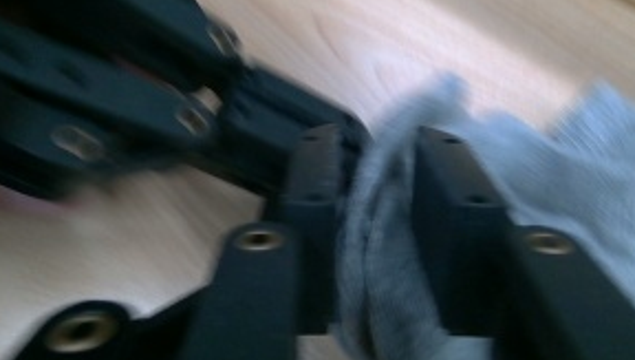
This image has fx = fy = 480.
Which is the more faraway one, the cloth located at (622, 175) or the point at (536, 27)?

point at (536, 27)

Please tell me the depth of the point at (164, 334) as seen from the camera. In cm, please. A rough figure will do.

6

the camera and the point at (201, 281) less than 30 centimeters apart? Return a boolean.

True

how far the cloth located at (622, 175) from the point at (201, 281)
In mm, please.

109

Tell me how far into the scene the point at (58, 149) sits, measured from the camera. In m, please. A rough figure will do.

0.09

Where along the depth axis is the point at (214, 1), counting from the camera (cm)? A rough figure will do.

18

